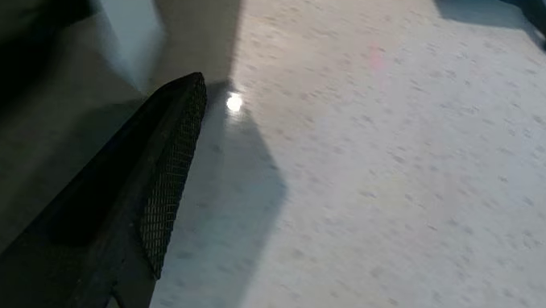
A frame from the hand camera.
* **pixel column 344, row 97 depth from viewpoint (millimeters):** 249
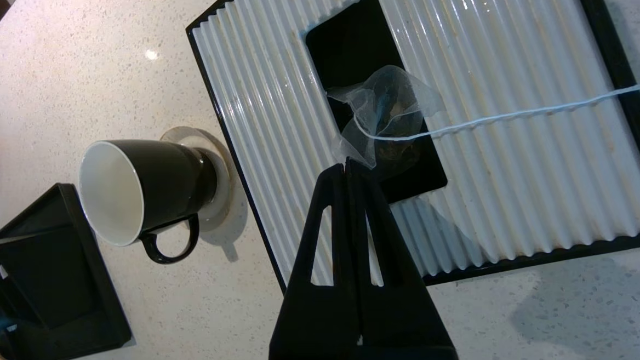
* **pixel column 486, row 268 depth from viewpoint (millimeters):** 112
